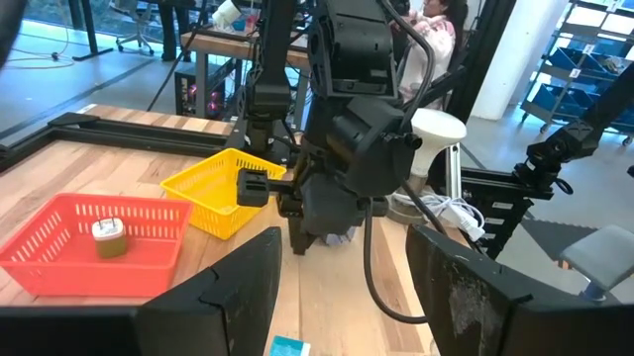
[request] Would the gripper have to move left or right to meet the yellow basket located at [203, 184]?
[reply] left
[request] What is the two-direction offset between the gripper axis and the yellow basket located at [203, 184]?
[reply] left 7.4 inches; down 4.6 inches
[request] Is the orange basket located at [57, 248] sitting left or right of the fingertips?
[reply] left
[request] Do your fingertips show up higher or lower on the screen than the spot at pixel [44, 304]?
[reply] higher
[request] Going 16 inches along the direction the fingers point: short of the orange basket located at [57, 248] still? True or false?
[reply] false
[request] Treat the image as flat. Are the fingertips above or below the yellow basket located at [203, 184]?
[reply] below
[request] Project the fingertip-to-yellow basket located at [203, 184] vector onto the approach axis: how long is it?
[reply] 14.3 inches
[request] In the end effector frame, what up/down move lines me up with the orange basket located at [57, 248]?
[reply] down 5.5 inches
